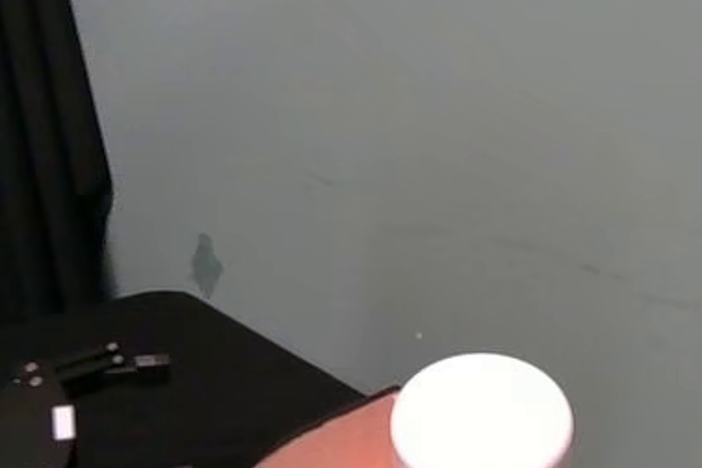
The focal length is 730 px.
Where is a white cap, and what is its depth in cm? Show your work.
Location: (481, 424)
Edge pixels: (396, 459), (567, 459)
Span in the image = 567 - 396 = 171 px
Real span: about 3.0 cm
Distance = focal length * real span / span in the image = 730 * 3.0 / 171 = 12.8 cm
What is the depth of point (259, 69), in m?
0.65
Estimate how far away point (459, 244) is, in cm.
53.9
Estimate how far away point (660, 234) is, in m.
0.43
